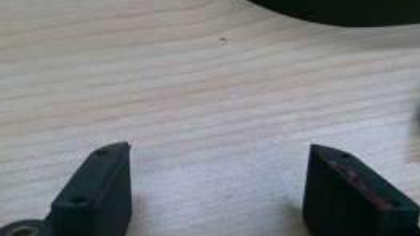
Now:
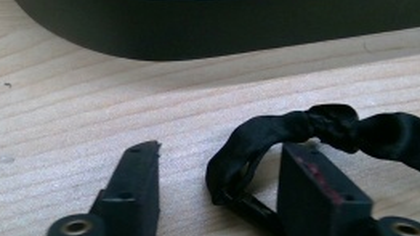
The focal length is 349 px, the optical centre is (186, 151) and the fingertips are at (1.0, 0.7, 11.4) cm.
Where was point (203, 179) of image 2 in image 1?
[412, 120]
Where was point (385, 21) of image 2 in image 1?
out of view
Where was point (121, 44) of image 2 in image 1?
[321, 8]
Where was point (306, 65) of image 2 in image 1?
out of view
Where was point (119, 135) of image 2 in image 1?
[329, 83]
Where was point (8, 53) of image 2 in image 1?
[217, 16]
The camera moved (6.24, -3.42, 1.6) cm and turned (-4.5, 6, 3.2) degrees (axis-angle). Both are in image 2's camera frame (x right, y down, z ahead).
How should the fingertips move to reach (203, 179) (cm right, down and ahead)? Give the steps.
Match in image 1: (412, 120)
Lens distortion: small
Without the rotation = (412, 120) rotated by (4.5, -6, -3.2) degrees = (363, 84)
Parallax in x = 363 - 203 = 160 px
Pixels from centre = 363 - 186 = 177 px
Depth = (focal length × move right - pixels from centre × move ahead) / parallax = (349 × 6.24 - 177 × 1.6) / 160 = (2177.76 - 283.2) / 160 = 1894.56 / 160 = 11.8 cm
Right of the camera = (x - centre x) × depth / focal length = (203 - 186) × 11.8 / 349 = 0.6 cm
Down from the camera = (y - centre y) × depth / focal length = (179 - 151) × 11.8 / 349 = 0.9 cm
Offset = (right, down, depth) - fingertips = (0.6, 0.9, 11.8) - (1.0, 0.7, 11.4) = (-0.4, 0.2, 0.4) cm
Between the fingers? yes
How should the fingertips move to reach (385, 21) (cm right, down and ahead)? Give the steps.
Match in image 1: out of view, so can't triangulate
Estimated depth ≈ 14.4 cm
Right of the camera = (x - centre x) × depth / focal length = (385 - 186) × 14.4 / 349 = 8.2 cm
Down from the camera = (y - centre y) × depth / focal length = (21 - 151) × 14.4 / 349 = -5.4 cm
Offset = (right, down, depth) - fingertips = (8.2, -5.4, 14.4) - (1.0, 0.7, 11.4) = (7.2, -6.1, 3.0) cm
Between the fingers? no
